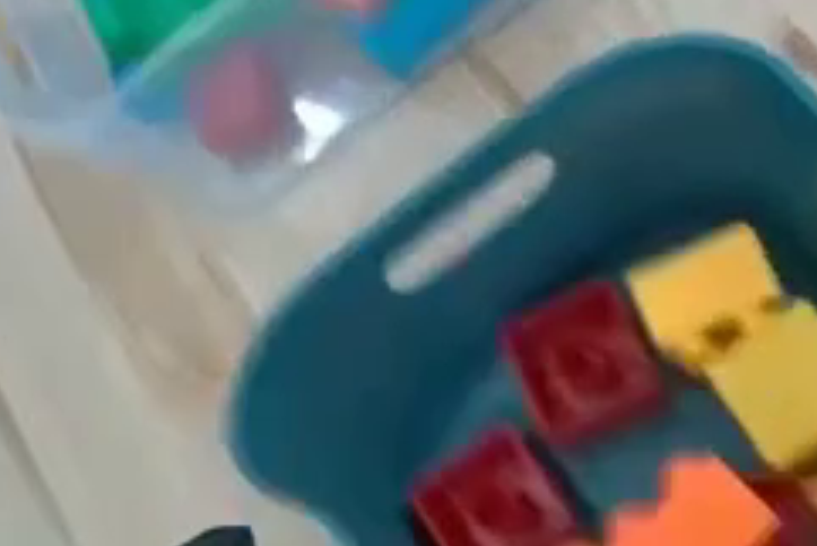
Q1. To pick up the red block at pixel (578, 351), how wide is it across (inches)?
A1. ~1.3 in.

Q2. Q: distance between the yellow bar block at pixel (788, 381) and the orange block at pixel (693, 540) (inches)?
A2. ~1.9 in.

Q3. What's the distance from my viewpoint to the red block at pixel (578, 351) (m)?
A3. ~0.282 m.

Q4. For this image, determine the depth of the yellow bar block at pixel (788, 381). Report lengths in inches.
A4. ~10.1 in.

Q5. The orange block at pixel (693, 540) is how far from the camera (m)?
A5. ~0.232 m.

